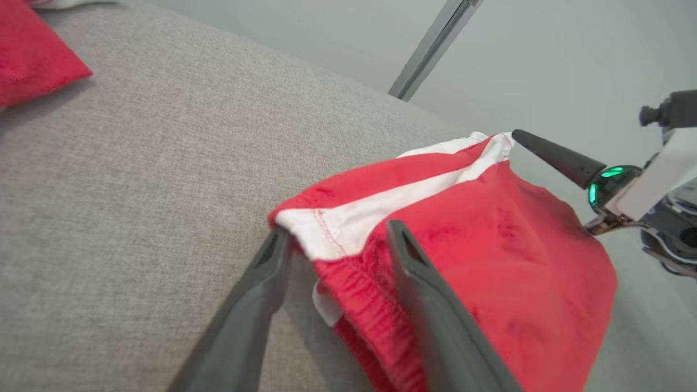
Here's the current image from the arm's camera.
> As seen in the photo, which lies farther from the camera: pixel (226, 311) or pixel (347, 130)?
The farther one is pixel (347, 130).
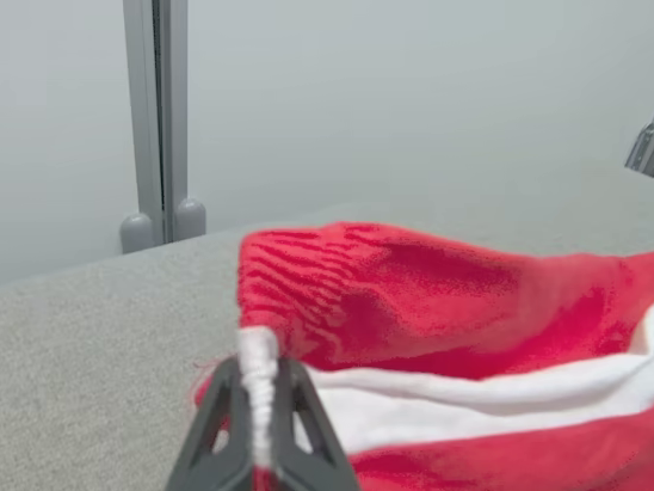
> As seen in the photo, which lies farther from the camera: pixel (267, 207) or pixel (162, 361)?
The farther one is pixel (267, 207).
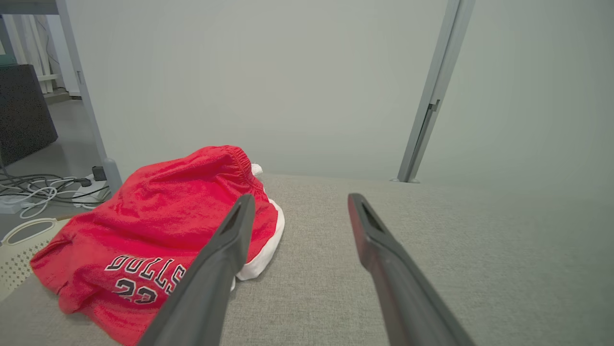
> As seen in the photo, which lies farther from the camera: pixel (147, 244) or pixel (317, 113)?
The farther one is pixel (317, 113).
